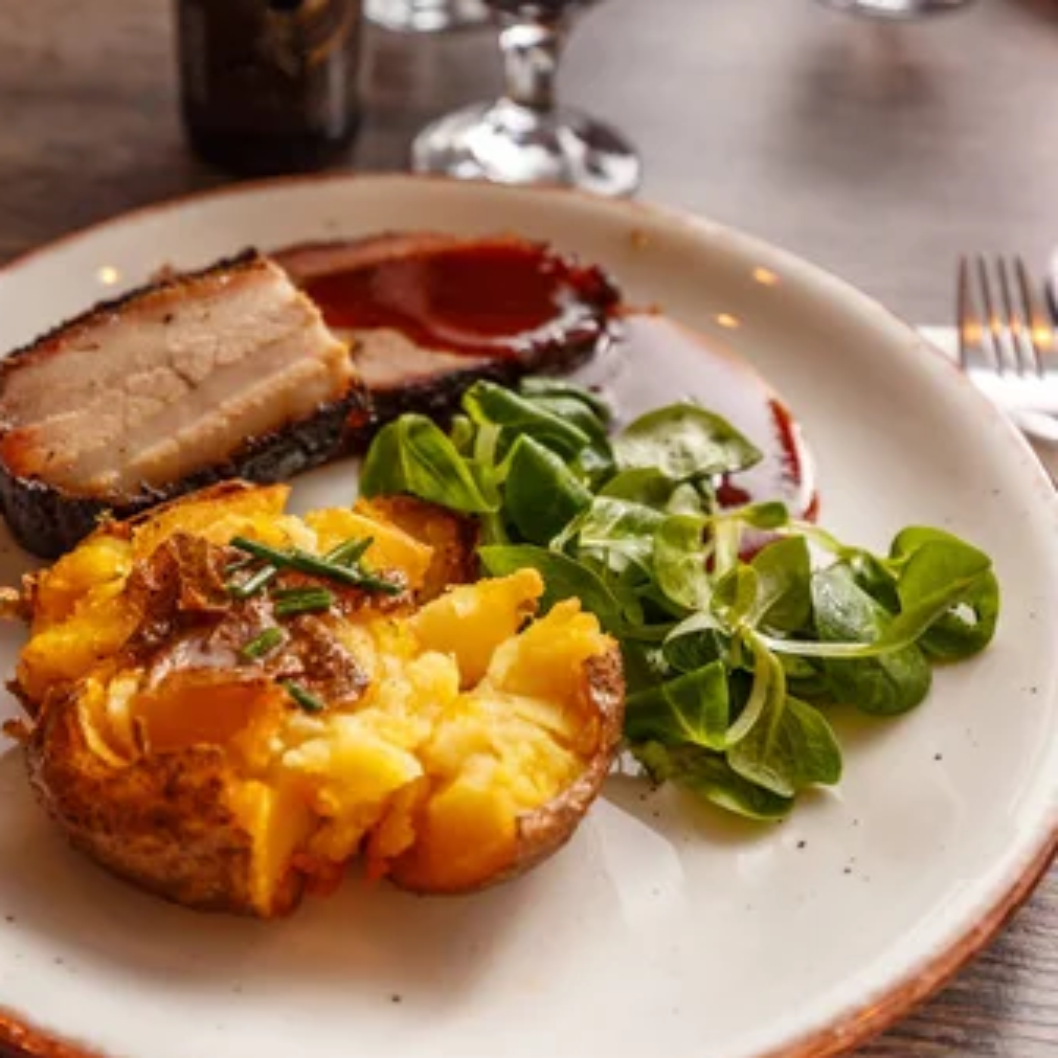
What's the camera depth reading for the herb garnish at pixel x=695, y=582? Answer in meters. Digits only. 0.544
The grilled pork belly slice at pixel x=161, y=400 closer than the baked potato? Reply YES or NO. NO
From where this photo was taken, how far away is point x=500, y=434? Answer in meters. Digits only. 0.588
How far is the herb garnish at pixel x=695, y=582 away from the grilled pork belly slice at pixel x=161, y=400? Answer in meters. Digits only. 0.126
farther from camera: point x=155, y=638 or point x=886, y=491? point x=886, y=491
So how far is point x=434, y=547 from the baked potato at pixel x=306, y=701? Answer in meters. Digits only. 0.070
